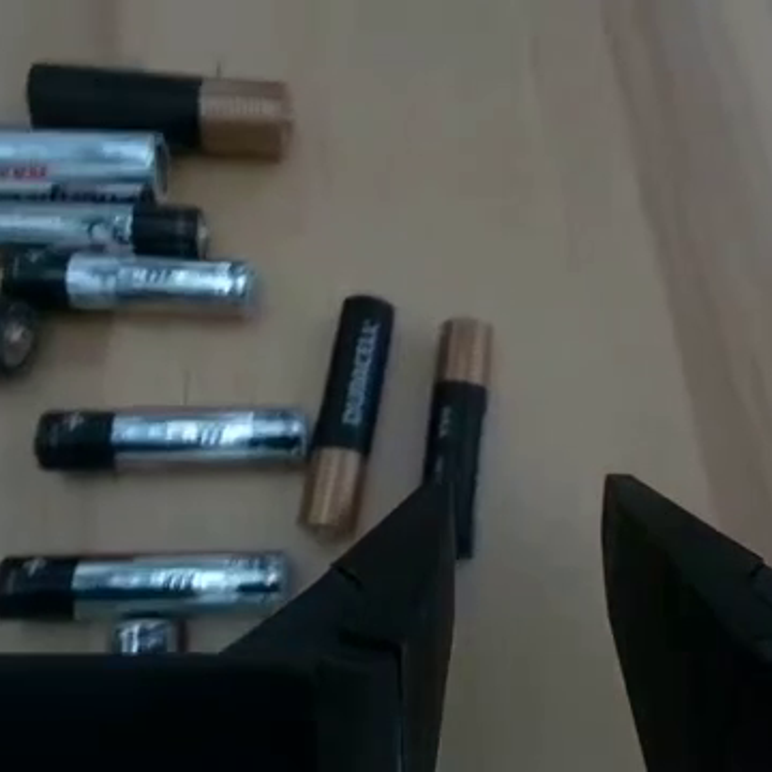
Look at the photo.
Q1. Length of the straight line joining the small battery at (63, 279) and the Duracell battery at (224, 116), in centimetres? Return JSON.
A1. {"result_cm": 4}

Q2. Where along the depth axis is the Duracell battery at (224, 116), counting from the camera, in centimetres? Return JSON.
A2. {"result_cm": 14}

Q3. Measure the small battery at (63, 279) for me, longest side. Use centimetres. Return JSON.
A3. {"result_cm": 4}

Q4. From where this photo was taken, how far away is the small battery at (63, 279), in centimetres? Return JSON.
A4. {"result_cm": 12}

